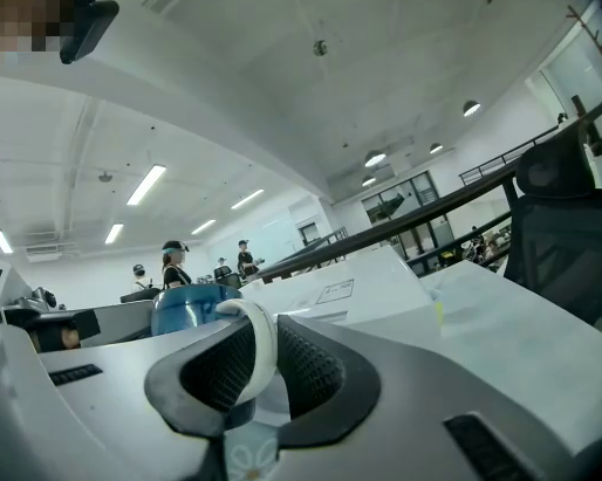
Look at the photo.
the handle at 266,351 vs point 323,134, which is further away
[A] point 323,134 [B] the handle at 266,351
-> A
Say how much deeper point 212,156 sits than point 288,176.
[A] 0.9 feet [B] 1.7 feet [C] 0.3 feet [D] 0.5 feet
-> B
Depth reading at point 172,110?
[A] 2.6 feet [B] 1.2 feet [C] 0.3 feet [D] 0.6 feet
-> A
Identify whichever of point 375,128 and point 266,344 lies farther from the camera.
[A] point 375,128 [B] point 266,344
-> A
